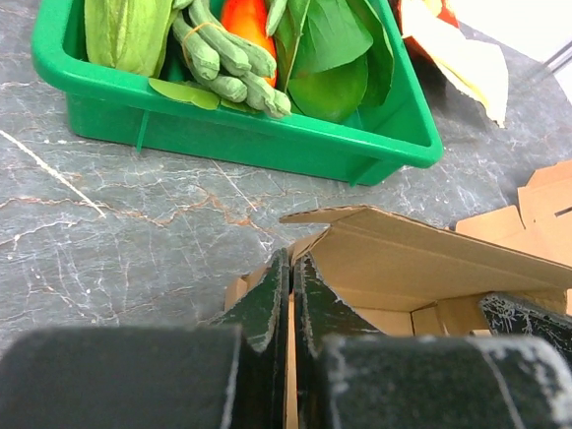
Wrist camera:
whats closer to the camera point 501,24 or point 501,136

Point 501,136

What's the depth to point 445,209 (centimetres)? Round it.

Around 34 centimeters

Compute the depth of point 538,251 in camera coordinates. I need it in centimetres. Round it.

Around 38 centimeters

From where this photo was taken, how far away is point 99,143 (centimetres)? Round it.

Around 23 centimeters

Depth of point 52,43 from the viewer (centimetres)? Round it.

Around 17 centimeters

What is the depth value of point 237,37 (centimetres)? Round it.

Around 21 centimeters

